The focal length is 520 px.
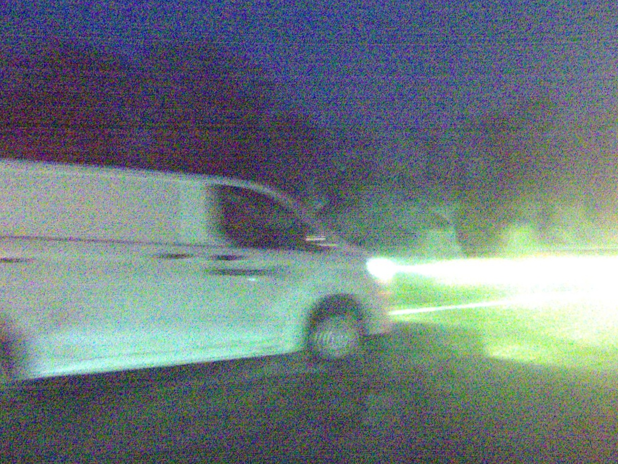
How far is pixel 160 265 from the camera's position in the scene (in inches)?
193

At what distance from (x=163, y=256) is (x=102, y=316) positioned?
0.69 metres

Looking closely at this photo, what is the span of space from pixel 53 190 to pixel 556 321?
674 centimetres

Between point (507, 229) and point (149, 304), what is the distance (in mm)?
58111

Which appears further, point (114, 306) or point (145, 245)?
point (145, 245)

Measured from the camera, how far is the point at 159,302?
4.82 m

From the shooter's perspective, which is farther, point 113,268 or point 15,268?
point 113,268

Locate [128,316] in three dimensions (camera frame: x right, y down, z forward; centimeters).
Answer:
(-152, 70, 478)

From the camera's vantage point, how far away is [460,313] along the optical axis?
323 inches

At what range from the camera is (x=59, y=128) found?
34.9 meters

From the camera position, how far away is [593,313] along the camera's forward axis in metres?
7.97

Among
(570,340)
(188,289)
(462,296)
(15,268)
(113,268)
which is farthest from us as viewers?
(462,296)

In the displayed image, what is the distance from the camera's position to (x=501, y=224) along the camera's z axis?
59.0 meters

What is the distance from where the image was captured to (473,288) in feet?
34.4

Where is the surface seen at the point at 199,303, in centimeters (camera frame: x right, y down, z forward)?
(-101, 65, 514)

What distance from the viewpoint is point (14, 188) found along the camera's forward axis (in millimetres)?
4508

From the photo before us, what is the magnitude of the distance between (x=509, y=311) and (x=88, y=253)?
21.4 ft

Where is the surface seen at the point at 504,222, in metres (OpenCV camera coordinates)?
(23.39, -1.10, 59.03)

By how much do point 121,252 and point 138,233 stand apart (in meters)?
0.21

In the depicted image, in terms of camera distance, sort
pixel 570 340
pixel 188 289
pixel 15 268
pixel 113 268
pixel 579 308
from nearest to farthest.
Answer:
pixel 15 268 < pixel 113 268 < pixel 188 289 < pixel 570 340 < pixel 579 308

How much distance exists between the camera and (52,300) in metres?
4.46

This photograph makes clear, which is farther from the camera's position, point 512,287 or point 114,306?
point 512,287

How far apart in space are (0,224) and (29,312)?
0.73 meters
